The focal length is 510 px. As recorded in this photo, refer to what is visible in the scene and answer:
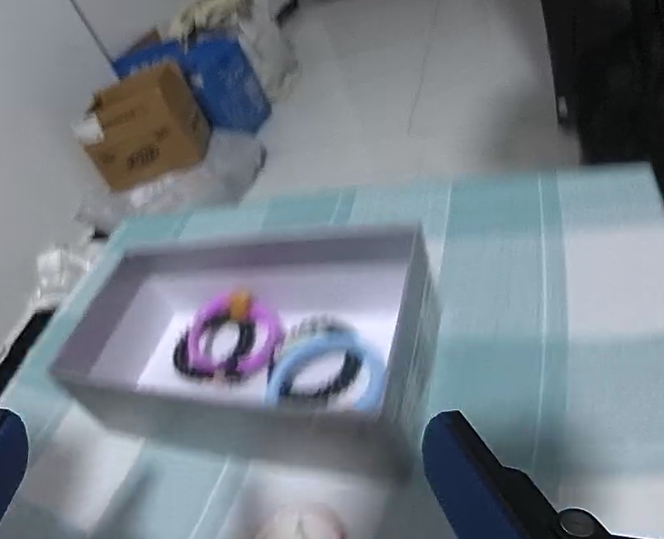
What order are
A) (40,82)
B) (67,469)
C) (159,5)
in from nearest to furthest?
(67,469)
(40,82)
(159,5)

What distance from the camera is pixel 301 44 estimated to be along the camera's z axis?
190.7cm

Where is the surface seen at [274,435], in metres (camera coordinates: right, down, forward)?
(-0.022, 0.067, 0.197)

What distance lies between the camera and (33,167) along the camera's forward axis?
40.52 inches

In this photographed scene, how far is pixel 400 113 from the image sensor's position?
1283mm

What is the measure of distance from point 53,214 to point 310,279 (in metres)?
1.058

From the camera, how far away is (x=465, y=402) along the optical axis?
8.81 inches

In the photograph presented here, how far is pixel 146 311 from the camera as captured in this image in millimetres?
306

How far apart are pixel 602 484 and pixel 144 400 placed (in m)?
0.200

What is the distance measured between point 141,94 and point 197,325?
91.5cm

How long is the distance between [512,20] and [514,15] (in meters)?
0.041

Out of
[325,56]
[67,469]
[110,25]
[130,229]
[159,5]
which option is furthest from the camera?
[325,56]

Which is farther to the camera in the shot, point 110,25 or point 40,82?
point 110,25

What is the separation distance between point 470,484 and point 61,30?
138.6cm

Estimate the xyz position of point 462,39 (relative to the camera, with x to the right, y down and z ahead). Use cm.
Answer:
(45.2, -73.5, 150.6)

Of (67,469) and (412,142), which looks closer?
(67,469)

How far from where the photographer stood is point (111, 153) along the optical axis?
3.628 feet

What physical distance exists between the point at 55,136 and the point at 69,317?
0.932 metres

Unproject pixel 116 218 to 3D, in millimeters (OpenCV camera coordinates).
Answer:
(-507, -124, 1128)

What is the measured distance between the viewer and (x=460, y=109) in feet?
3.973

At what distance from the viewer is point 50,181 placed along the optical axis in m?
1.079

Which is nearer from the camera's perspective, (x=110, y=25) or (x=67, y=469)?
(x=67, y=469)

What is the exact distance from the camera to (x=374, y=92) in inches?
55.50
